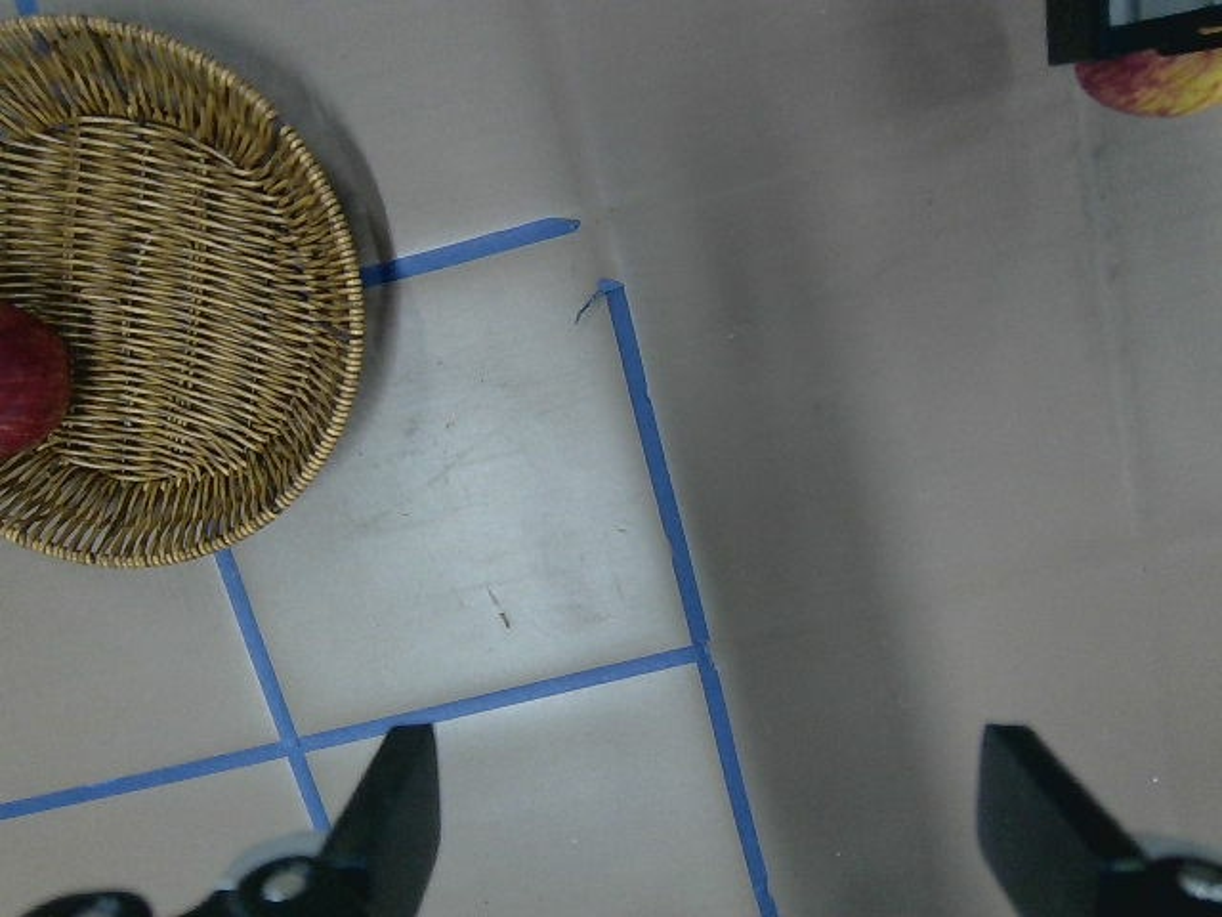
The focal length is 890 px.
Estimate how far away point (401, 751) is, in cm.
12.9
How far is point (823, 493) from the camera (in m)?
0.46
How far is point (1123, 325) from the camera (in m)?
0.44
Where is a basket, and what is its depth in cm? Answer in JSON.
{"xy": [176, 237], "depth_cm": 42.5}
